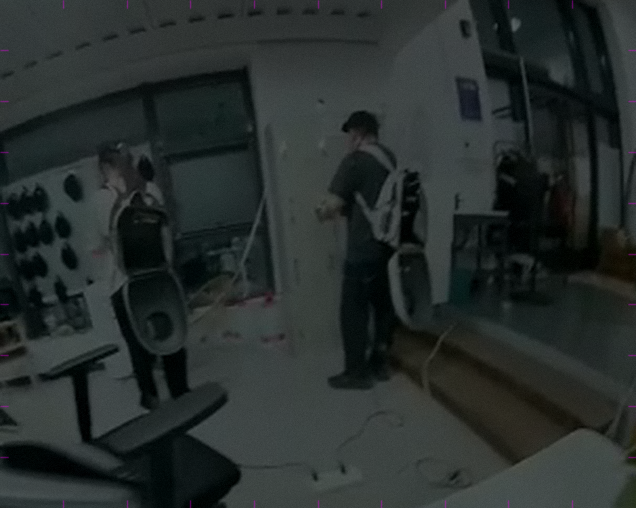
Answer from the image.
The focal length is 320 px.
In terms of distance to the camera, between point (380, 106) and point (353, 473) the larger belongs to point (380, 106).
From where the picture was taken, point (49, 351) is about 7 ft away.
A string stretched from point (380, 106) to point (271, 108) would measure 3 ft.
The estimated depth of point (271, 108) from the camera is 9 ft.
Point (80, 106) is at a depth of 8 ft.
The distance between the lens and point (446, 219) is 9 ft.
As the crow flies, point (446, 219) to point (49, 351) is 12 ft.
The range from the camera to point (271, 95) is 9 ft.
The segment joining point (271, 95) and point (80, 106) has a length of 6 ft.
